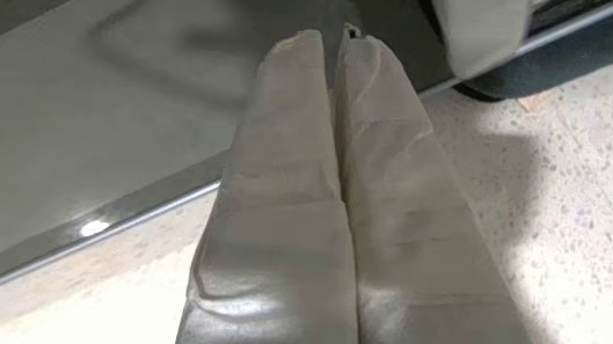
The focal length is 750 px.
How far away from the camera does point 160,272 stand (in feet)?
1.45

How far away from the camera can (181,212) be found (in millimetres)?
442

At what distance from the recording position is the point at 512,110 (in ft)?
1.36

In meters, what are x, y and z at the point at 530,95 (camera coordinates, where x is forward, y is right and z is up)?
(0.409, 0.119, 0.042)

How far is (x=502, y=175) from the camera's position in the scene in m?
0.41

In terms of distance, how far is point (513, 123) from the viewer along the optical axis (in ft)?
1.35

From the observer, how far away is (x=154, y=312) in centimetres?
43.9

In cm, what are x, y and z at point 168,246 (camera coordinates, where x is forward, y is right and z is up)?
(44.3, -8.3, -4.3)

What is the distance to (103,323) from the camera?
0.45 metres

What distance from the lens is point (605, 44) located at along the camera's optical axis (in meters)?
0.39

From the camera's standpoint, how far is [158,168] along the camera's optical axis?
1.160 ft

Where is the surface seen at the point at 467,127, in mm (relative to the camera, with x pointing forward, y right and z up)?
(417, 87, 25)
